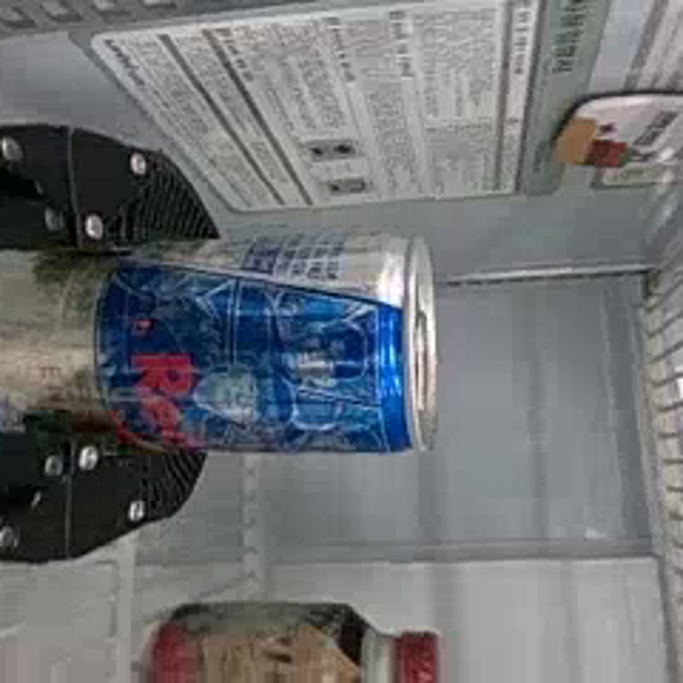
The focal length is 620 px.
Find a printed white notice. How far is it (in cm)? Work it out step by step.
Location: (368, 112)
Opposite edges: (150, 116), (525, 94)
Span in the image = sqrt((525 - 150)^2 + (116 - 94)^2) = 376 px
Physical span ≈ 13.8 cm
Depth = focal length * physical span / span in the image = 620 * 13.8 / 376 = 22.8 cm
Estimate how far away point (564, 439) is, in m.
0.433
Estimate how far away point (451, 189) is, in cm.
29.6
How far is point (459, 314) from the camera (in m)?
0.453
